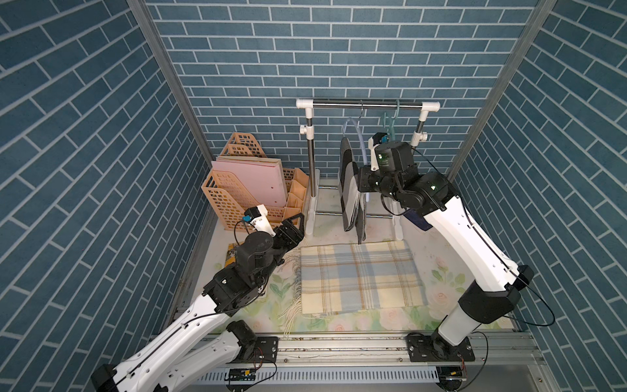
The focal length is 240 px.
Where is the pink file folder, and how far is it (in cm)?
(265, 184), 92.3 cm
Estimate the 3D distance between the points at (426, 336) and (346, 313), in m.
0.265
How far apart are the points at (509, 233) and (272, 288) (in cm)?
88.3
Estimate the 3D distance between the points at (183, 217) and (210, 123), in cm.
41.1
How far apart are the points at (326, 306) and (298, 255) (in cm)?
22.4
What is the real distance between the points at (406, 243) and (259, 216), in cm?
64.3
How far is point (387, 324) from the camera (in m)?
0.808
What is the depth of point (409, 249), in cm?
98.0
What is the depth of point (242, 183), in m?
0.913
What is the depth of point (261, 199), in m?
0.979
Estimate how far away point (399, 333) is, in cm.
80.7
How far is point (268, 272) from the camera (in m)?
0.535
